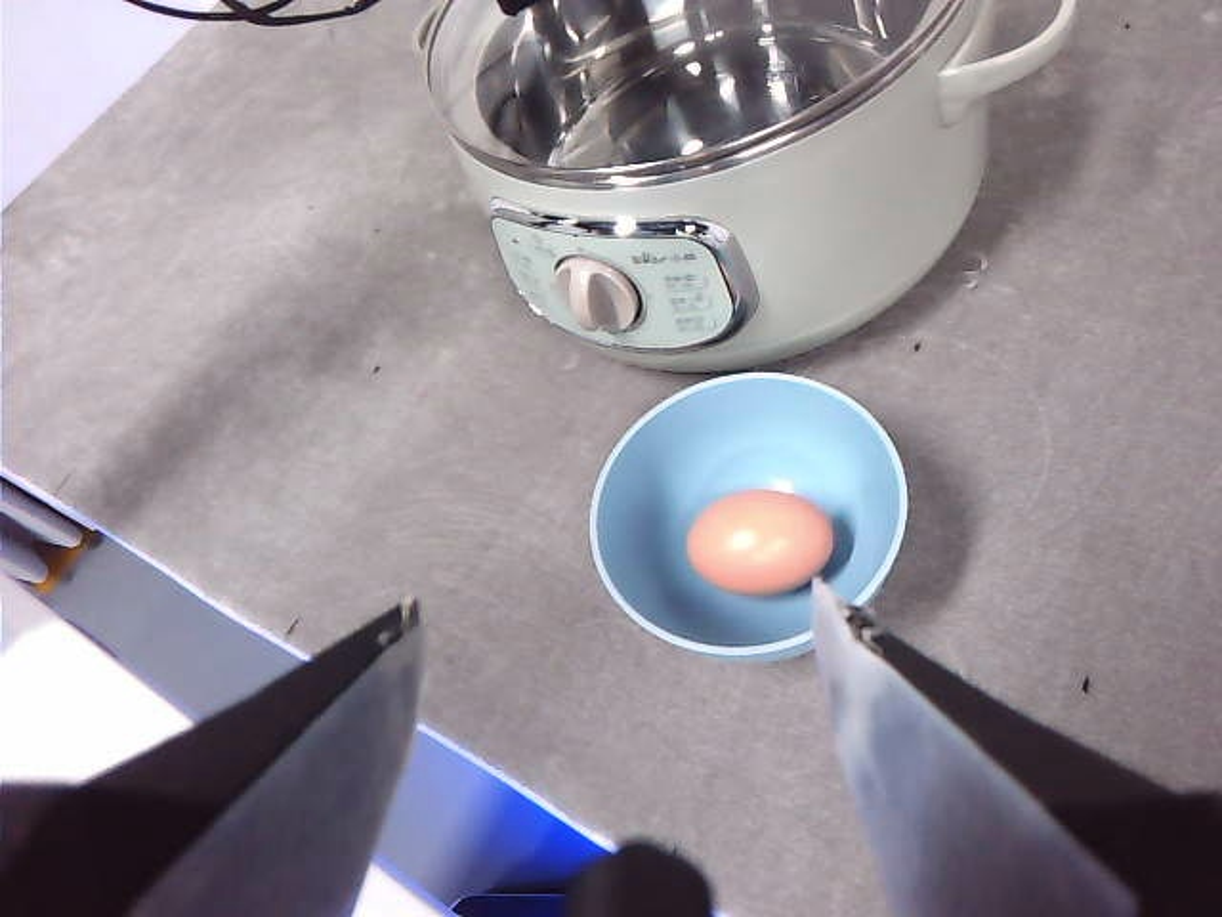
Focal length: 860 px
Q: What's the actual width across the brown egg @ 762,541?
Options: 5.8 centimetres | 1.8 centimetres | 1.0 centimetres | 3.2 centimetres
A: 5.8 centimetres
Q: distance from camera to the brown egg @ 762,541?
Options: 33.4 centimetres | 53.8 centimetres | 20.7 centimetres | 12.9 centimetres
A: 33.4 centimetres
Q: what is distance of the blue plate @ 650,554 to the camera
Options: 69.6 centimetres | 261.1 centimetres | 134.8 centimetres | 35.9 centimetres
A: 35.9 centimetres
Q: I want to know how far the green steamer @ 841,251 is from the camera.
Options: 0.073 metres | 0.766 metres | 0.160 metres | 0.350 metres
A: 0.350 metres
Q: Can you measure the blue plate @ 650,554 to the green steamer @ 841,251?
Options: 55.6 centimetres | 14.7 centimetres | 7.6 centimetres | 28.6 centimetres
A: 14.7 centimetres
